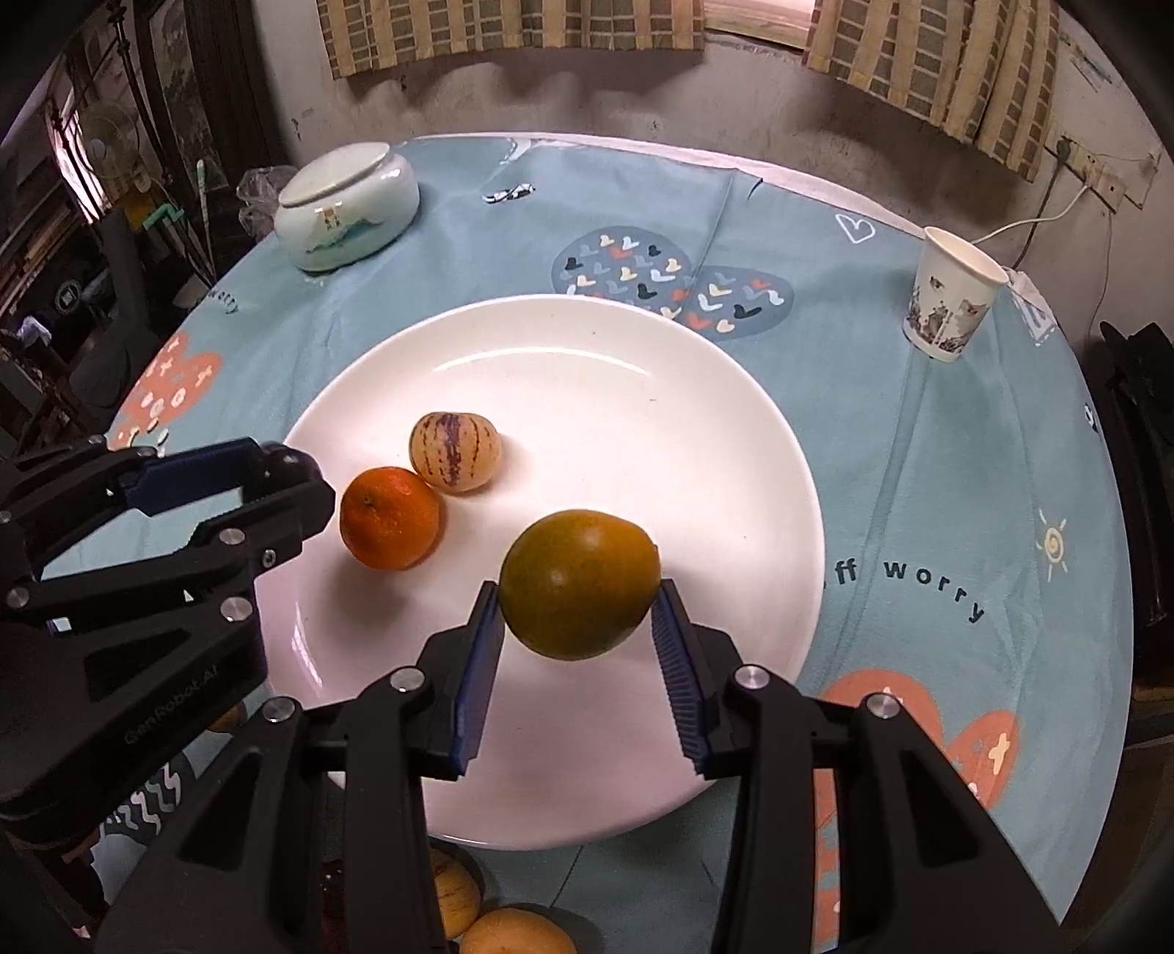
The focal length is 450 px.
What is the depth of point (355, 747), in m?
0.055
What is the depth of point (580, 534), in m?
0.106
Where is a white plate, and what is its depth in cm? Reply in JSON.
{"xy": [617, 412], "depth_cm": 22.2}
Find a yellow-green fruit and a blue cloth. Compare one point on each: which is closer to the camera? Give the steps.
Yellow-green fruit: pixel (580, 577), depth ≈ 10.1 cm
Blue cloth: pixel (910, 475), depth ≈ 20.4 cm
Compare the depths: 10.1 < 20.4
Answer: yellow-green fruit
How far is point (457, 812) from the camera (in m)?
0.123
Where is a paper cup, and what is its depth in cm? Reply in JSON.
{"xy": [952, 310], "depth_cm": 21.1}
